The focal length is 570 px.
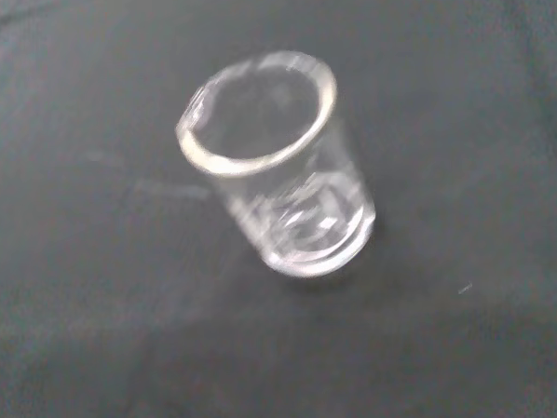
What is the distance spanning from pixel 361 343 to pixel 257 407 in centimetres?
5.7

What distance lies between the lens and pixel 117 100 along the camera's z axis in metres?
0.45

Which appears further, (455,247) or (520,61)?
(520,61)

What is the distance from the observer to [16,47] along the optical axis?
0.55 metres

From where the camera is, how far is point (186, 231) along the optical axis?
346 millimetres

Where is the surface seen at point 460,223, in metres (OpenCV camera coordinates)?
(0.094, 0.008, 0.292)

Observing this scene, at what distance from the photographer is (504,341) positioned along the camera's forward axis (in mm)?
251

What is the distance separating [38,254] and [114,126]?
0.11m

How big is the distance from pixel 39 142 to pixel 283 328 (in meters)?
0.27

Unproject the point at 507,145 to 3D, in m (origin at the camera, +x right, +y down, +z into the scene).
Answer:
(0.125, -0.035, 0.311)

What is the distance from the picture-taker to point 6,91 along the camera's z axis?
1.654 feet

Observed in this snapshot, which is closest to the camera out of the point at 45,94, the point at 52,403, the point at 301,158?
the point at 301,158

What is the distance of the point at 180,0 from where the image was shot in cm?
50.4

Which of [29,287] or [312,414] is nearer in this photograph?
[312,414]

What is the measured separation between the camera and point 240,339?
0.29 m

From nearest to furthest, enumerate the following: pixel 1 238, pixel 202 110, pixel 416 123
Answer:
pixel 202 110
pixel 416 123
pixel 1 238

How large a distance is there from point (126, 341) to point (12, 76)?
0.32m

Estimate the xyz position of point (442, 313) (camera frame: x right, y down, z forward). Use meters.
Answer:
(0.077, 0.049, 0.267)

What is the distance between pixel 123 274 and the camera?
0.34 metres

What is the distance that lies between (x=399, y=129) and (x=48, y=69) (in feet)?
1.07

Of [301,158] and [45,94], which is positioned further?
[45,94]

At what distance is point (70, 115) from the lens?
45.4 cm

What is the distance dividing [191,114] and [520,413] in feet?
0.64
